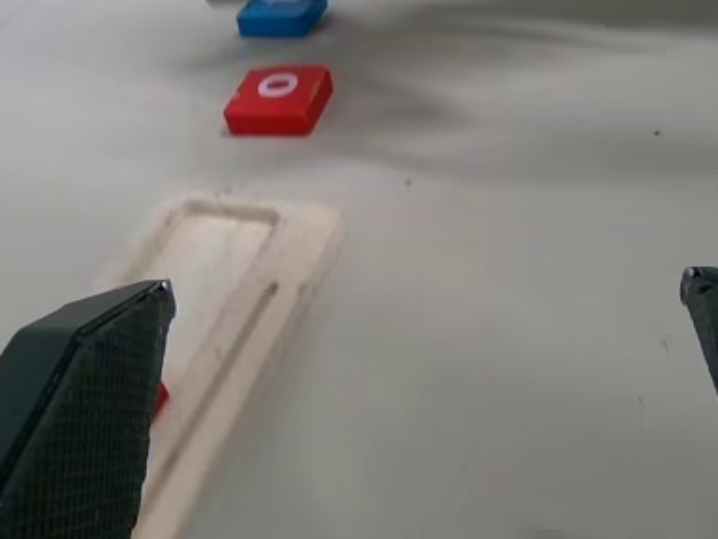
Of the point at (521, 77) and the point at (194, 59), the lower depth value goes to the point at (521, 77).
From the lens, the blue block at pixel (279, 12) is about 28.6 centimeters away.
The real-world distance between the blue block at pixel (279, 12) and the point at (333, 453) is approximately 19.1 centimeters.
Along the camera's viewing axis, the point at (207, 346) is 18.0 centimeters out.
